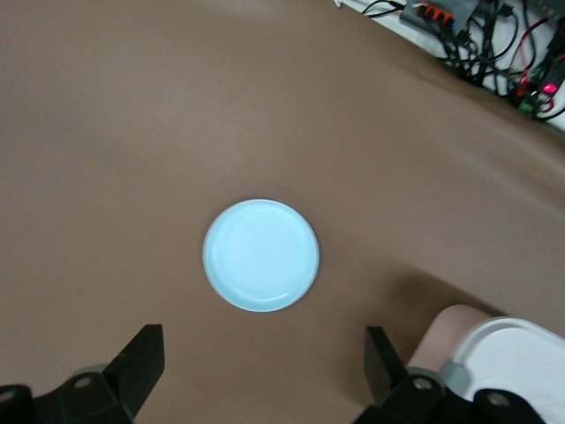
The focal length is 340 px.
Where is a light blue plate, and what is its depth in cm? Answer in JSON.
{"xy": [261, 253], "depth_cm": 57.2}
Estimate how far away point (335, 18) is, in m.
0.552
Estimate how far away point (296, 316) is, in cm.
58.6
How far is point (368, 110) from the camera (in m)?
0.560
